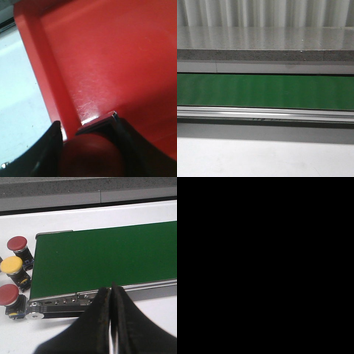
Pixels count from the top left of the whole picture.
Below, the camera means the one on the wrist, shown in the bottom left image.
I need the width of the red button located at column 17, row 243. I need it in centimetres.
3.8 cm
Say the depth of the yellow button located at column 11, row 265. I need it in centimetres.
33.3 cm
